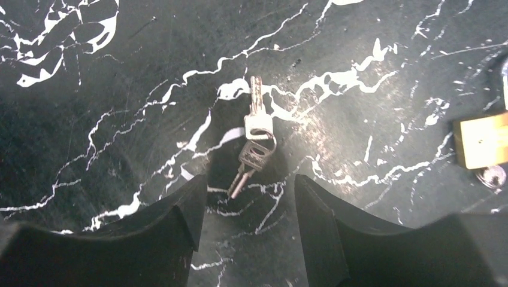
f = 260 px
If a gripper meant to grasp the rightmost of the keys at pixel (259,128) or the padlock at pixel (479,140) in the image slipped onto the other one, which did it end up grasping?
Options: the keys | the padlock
the keys
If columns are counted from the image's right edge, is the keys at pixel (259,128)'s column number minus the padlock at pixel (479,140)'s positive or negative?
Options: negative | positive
positive
